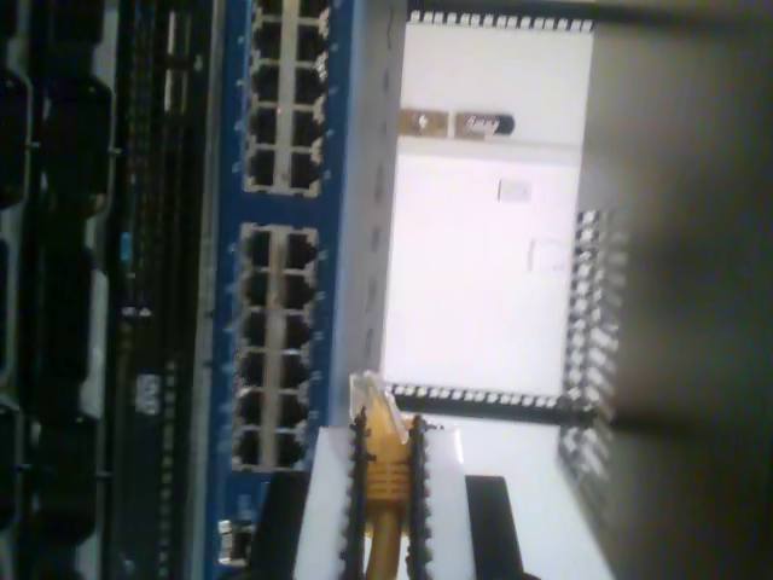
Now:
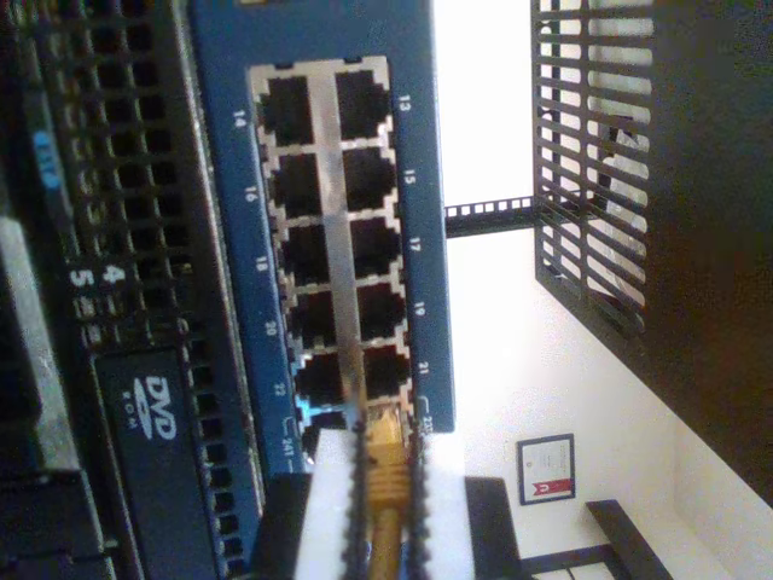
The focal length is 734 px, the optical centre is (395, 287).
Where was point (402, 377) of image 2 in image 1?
[298, 418]
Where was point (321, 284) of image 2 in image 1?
[261, 348]
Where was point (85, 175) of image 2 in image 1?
[143, 259]
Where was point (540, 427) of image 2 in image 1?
out of view
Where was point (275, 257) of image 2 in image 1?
[237, 326]
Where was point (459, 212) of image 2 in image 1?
[526, 405]
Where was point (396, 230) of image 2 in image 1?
[308, 325]
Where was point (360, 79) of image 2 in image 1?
[299, 238]
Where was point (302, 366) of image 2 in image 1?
[240, 396]
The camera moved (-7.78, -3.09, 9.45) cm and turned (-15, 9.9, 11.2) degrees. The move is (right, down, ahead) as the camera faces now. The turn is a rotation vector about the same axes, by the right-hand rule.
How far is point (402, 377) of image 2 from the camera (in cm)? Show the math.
Match in image 1: (298, 418)
Lens distortion: small
Without the rotation = (298, 418) rotated by (15, -9.9, -11.2) degrees = (177, 256)
Shift in x = 177 − 402 = -225 px
Pixels from centre = 177 − 395 = -218 px
Depth = (focal length × move right − pixels from centre × move ahead) / shift = (734 × (-7.78) − (-218) × 9.45) / (-225) = (-5710.52 − (-2060.1)) / (-225) = -3650.42 / (-225) = 16.2 cm
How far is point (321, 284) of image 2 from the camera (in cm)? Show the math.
Match in image 1: (261, 348)
Lens distortion: small
Without the rotation = (261, 348) rotated by (15, -9.9, -11.2) degrees = (119, 193)
Shift in x = 119 − 321 = -202 px
Pixels from centre = 119 − 395 = -276 px
Depth = (focal length × move right − pixels from centre × move ahead) / shift = (734 × (-7.78) − (-276) × 9.45) / (-202) = (-5710.52 − (-2608.2)) / (-202) = -3102.32 / (-202) = 15.4 cm
